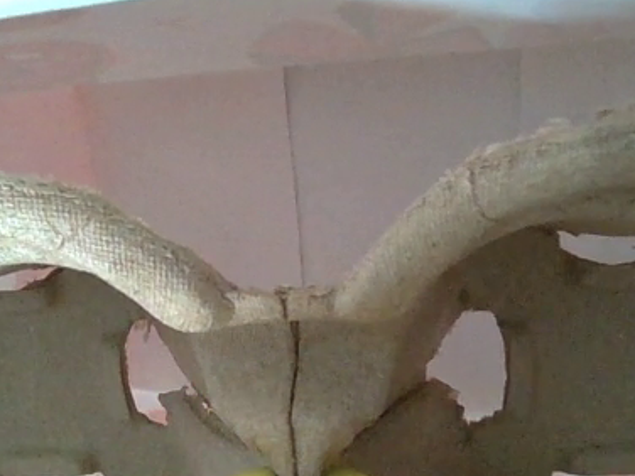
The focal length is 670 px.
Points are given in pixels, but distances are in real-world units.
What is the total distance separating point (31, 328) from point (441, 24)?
0.411 feet

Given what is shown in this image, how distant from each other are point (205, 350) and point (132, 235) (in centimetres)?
1.8

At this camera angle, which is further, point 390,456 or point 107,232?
point 390,456

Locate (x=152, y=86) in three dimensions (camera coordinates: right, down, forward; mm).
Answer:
(-50, -46, 202)

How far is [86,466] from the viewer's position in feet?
0.388

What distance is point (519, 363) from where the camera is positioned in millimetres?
107

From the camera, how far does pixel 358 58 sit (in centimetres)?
18.4

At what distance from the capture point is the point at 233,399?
0.283ft

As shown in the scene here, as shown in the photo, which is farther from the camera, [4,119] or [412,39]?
[4,119]

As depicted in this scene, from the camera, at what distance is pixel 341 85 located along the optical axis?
0.187 meters

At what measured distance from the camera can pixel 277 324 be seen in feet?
0.281

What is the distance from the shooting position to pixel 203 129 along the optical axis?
0.662 feet

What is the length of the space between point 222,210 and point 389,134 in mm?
57

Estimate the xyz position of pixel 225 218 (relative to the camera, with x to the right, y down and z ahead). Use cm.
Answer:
(-2.9, -0.6, 20.6)

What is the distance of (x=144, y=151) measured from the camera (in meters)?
0.208

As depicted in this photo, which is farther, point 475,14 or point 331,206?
point 331,206

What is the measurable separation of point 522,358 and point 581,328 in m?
0.010
